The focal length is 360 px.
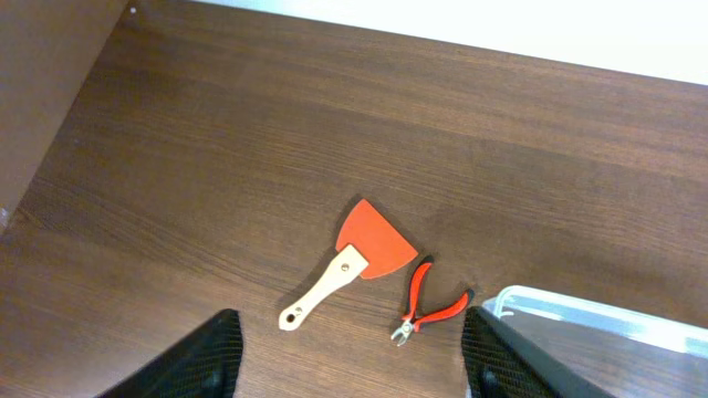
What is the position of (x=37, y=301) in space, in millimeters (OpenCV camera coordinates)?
(-423, 134, 472)

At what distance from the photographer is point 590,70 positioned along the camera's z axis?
20.39 inches

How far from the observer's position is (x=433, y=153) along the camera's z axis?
1.625ft

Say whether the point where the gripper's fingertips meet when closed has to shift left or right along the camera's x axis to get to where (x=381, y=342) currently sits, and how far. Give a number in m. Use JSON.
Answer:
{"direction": "right", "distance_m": 0.031}

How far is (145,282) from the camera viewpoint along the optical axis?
1.540ft

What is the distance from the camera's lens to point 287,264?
463 mm

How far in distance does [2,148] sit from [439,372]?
0.638 meters

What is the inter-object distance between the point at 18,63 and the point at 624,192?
0.819 meters

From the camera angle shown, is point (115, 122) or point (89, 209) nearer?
point (89, 209)

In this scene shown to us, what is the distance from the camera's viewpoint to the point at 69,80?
54.9 cm

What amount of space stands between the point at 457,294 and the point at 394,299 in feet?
0.253

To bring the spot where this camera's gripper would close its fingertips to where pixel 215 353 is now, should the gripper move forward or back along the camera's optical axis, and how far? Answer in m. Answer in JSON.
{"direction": "back", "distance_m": 0.018}

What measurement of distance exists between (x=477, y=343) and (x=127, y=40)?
719mm

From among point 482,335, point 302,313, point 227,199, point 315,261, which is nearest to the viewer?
point 482,335

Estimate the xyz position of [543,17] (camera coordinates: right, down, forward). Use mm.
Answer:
(248, -242, 470)

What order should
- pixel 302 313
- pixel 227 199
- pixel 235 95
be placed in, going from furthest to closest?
pixel 235 95
pixel 227 199
pixel 302 313

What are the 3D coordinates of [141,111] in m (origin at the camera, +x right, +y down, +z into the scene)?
(-0.331, -0.138, 0.549)

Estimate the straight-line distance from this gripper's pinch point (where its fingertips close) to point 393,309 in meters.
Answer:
0.361

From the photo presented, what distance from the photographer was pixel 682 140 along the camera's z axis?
1.565ft

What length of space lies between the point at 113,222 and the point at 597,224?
0.647m

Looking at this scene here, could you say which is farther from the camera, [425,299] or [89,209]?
[89,209]

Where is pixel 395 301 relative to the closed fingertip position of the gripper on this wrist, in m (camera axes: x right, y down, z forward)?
(0.050, 0.090, 0.346)

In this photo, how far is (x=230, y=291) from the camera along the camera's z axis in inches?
18.04

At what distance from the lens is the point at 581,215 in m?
0.457

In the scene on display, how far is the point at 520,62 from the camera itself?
52.9cm

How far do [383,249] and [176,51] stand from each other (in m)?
0.464

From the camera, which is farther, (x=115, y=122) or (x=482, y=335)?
(x=115, y=122)
